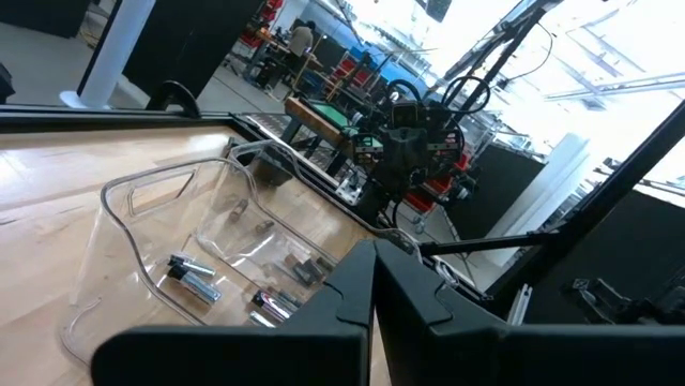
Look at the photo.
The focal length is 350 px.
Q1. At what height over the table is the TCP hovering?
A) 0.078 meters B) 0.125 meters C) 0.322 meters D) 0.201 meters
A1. D) 0.201 meters

